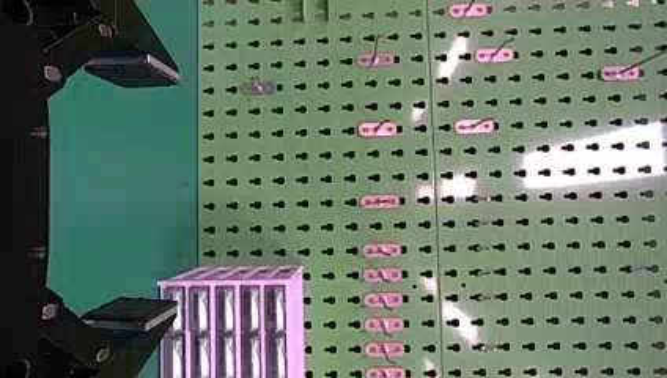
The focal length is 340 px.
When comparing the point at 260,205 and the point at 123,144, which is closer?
the point at 123,144

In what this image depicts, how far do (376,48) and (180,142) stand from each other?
0.430 metres

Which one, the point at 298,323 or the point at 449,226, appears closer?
the point at 298,323

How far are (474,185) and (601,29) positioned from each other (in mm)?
421

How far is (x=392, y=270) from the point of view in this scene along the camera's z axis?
687 mm

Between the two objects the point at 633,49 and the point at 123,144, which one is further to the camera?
the point at 633,49

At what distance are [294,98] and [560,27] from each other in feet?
1.895

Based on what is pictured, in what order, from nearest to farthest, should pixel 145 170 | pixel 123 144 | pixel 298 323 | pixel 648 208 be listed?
pixel 123 144 → pixel 145 170 → pixel 298 323 → pixel 648 208

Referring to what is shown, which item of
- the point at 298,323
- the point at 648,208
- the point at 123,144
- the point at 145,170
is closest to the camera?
the point at 123,144

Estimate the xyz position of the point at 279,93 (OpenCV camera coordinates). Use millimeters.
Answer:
(-112, -206, 716)

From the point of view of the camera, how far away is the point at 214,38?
0.727 meters

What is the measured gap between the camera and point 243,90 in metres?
0.719

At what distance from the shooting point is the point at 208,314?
1.776ft

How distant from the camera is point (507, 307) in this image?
0.676 m

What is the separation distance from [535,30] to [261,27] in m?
0.593

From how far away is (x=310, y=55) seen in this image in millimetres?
718

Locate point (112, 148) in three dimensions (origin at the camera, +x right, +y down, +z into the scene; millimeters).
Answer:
(-297, -57, 456)

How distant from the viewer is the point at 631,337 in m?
0.655

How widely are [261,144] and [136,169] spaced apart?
0.261 m

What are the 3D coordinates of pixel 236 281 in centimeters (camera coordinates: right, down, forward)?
(-15.5, 14.6, 55.1)

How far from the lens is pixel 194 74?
703 millimetres

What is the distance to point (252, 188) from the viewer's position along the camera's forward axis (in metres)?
0.705

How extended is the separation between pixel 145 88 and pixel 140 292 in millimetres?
315
